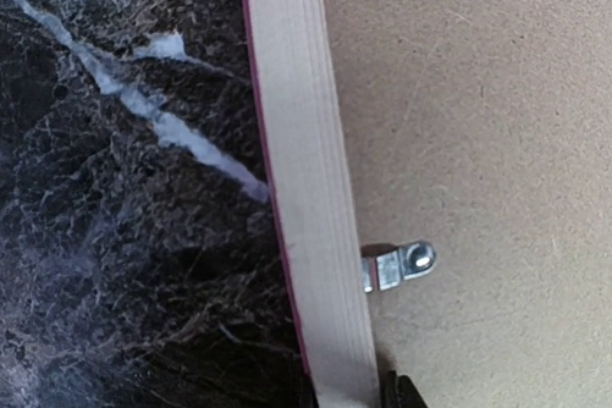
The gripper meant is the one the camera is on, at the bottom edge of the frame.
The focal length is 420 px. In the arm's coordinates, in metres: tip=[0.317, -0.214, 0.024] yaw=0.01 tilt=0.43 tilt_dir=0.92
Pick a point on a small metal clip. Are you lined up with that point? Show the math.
Small metal clip: at (403, 263)
Where the gripper would land: (350, 394)
Error right in the picture ~ 0.016 m
Error up in the picture ~ 0.031 m
Picture right, in the arm's axes = (cos(yaw), sin(yaw)) = (cos(0.01), sin(0.01)) = (1.000, 0.010)
Picture up, in the arm's axes = (-sin(yaw), cos(yaw)) = (-0.010, 1.000)
Move = error right * picture right + error up * picture up = 0.016 * (1.000, 0.010) + 0.031 * (-0.010, 1.000) = (0.016, 0.031) m
Goal = tip + move = (0.317, -0.214) + (0.016, 0.031) = (0.333, -0.183) m
Distance to move = sqrt(0.016**2 + 0.031**2) = 0.035 m
Lined up (within 0.02 m)? 0.035 >= 0.02, so no
